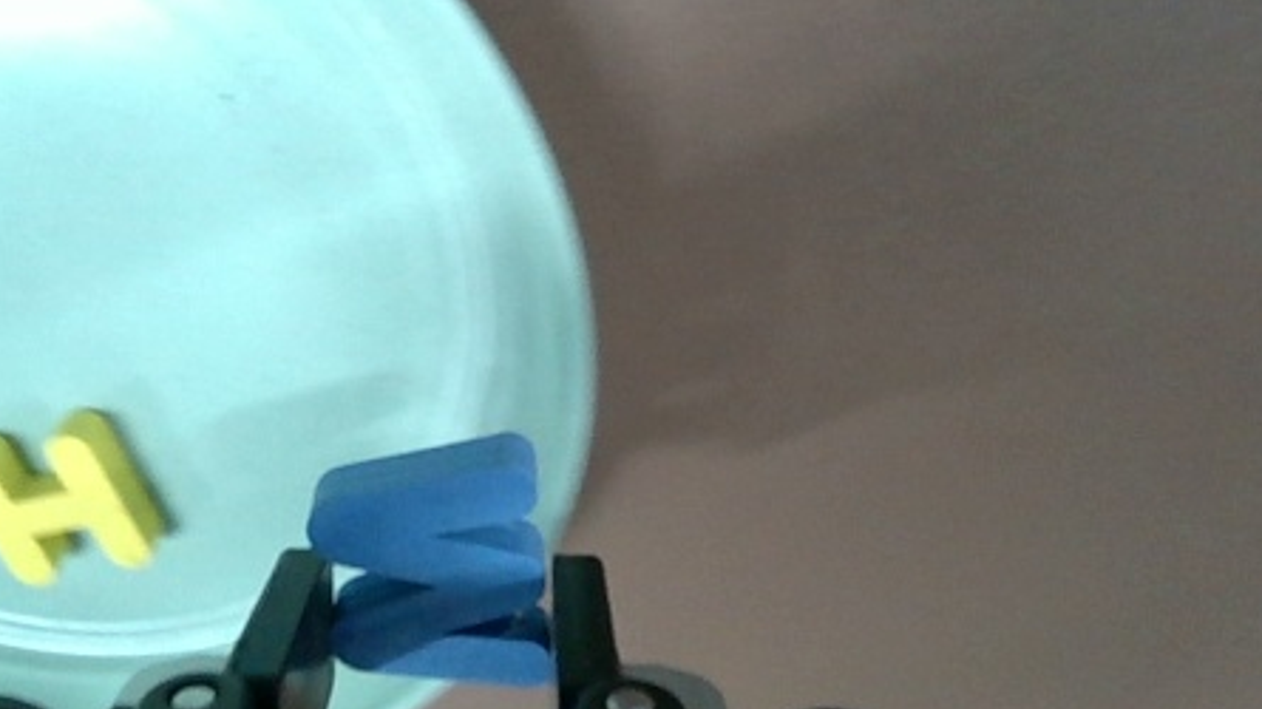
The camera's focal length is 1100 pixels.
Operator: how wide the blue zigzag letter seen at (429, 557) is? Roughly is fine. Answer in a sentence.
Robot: The span of the blue zigzag letter seen at (429, 557) from edge to edge is 28 millimetres.
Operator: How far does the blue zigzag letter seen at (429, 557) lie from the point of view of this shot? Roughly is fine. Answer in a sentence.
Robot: In camera coordinates, the blue zigzag letter seen at (429, 557) has a depth of 146 millimetres.
